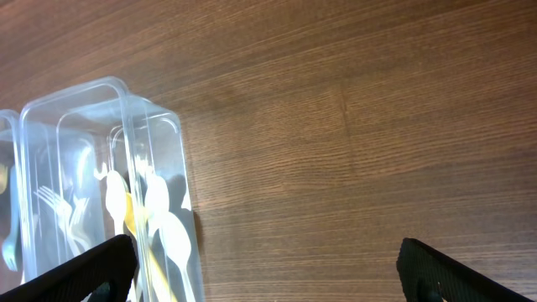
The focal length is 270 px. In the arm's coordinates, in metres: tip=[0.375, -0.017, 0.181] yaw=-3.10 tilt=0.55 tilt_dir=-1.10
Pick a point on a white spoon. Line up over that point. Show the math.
White spoon: pixel (174, 235)
Where the gripper would land: (313, 195)
Error right in the image ≈ -0.155 m
Error up in the image ≈ -0.048 m
Image right, in the arm's axes = (cos(yaw), sin(yaw)) = (cos(-3.10), sin(-3.10)) = (-0.999, -0.042)
Image up, in the arm's axes = (-sin(yaw), cos(yaw)) = (0.042, -0.999)
Move = error right × image right + error up × image up = -0.155 × (-0.999, -0.042) + (-0.048) × (0.042, -0.999) = (0.153, 0.054) m
New position = tip + move = (0.375, -0.017) + (0.153, 0.054) = (0.528, 0.037) m
Distance to move = √(0.153² + 0.054²) = 0.162 m
Lined up before the move (within 0.02 m)? 0.162 ≥ 0.02, so no
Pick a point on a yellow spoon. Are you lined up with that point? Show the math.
Yellow spoon: pixel (161, 285)
Where the gripper would land: (313, 195)
Error right in the image ≈ -0.176 m
Error up in the image ≈ -0.109 m
Image right, in the arm's axes = (cos(yaw), sin(yaw)) = (cos(-3.10), sin(-3.10)) = (-0.999, -0.042)
Image up, in the arm's axes = (-sin(yaw), cos(yaw)) = (0.042, -0.999)
Move = error right × image right + error up × image up = -0.176 × (-0.999, -0.042) + (-0.109) × (0.042, -0.999) = (0.171, 0.116) m
New position = tip + move = (0.375, -0.017) + (0.171, 0.116) = (0.546, 0.099) m
Distance to move = √(0.171² + 0.116²) = 0.207 m
Lined up (within 0.02 m)? 0.207 ≥ 0.02, so no
